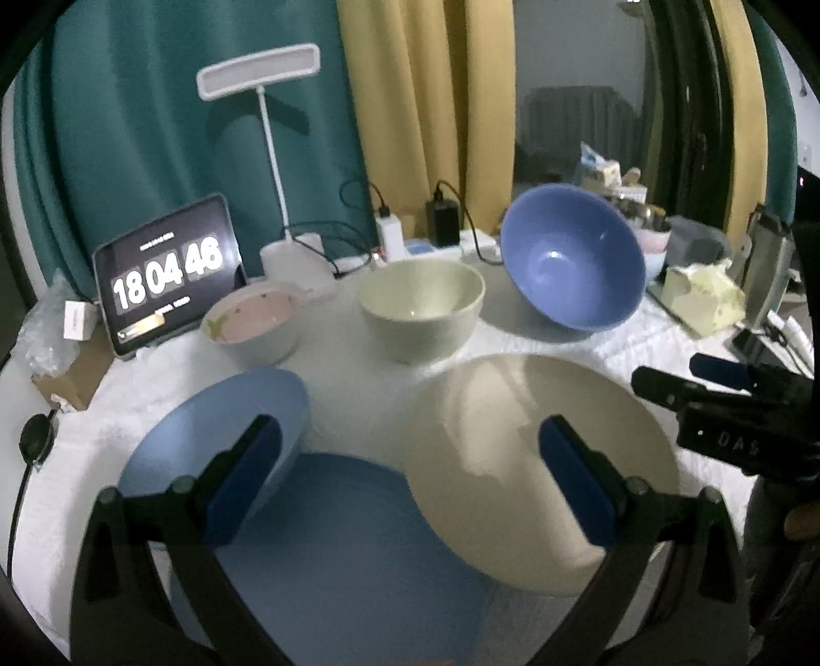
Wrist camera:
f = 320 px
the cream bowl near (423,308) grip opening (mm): 97
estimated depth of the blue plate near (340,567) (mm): 147
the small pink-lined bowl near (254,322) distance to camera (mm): 350
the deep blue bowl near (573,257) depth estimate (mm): 337
